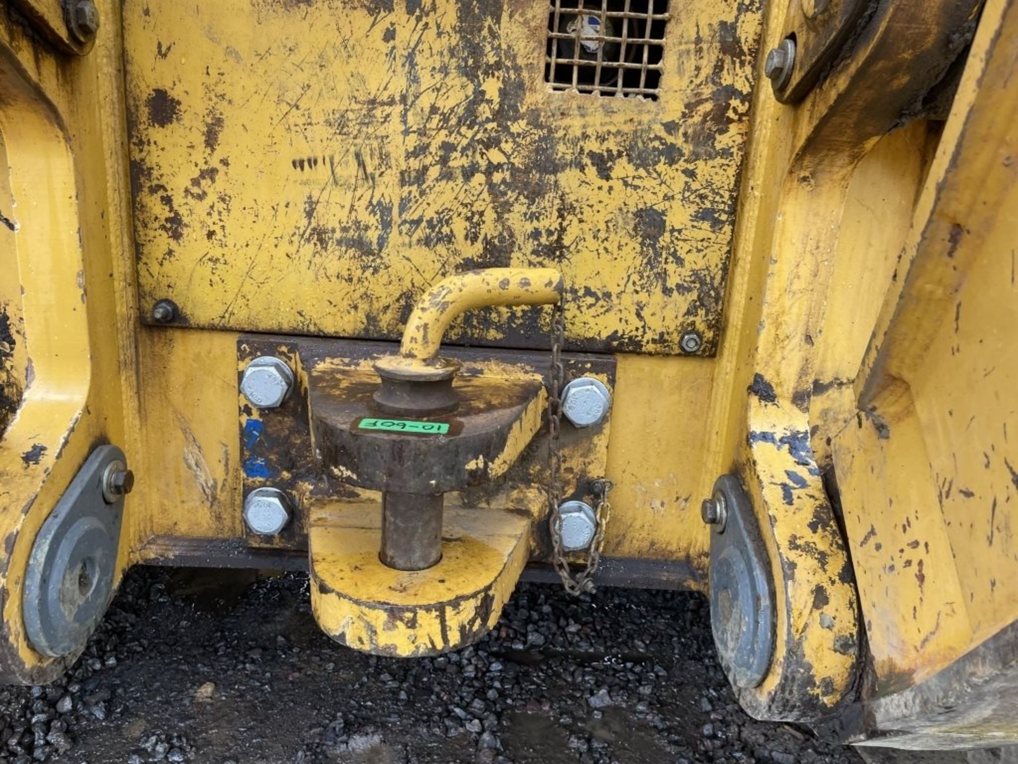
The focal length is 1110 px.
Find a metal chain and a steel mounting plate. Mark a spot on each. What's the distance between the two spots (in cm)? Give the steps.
Metal chain: pixel (556, 474), depth ≈ 103.4 cm
Steel mounting plate: pixel (73, 561), depth ≈ 96.4 cm
Gap in the image plane ≈ 42.7 cm
Depth gap = 103.4 - 96.4 = 7.0 cm
Straight-line distance = sqrt(gap in the image plane^2 + depth gap^2) = sqrt(42.7^2 + 7.0^2) = 43.3 cm
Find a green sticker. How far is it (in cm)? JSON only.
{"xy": [404, 426], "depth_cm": 87.7}
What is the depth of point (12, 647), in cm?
90.6
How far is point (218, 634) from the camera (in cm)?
123.6
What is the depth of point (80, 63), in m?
0.964
